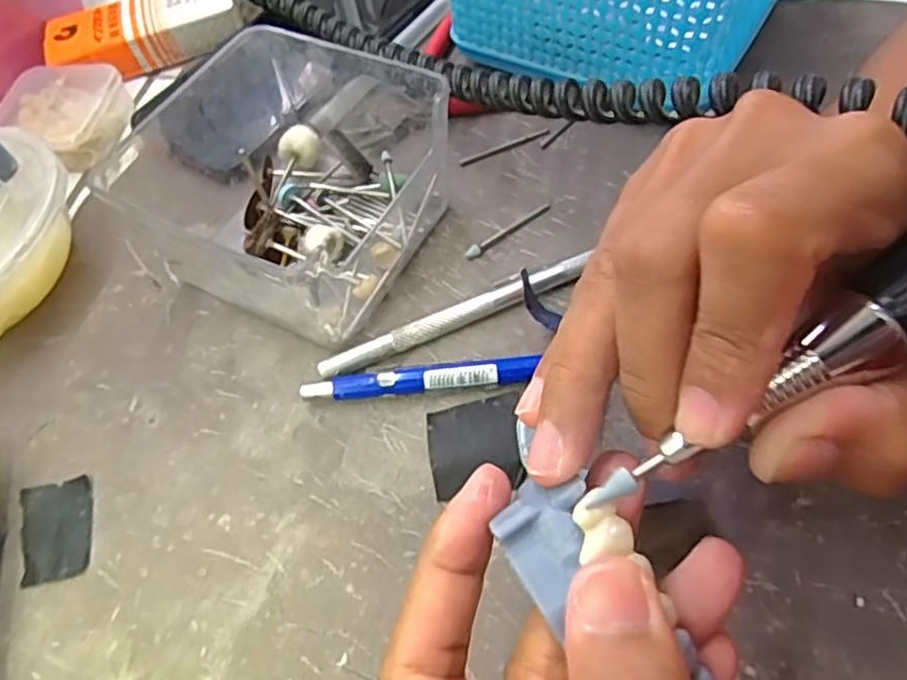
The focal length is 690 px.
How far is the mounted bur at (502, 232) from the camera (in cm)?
27.8
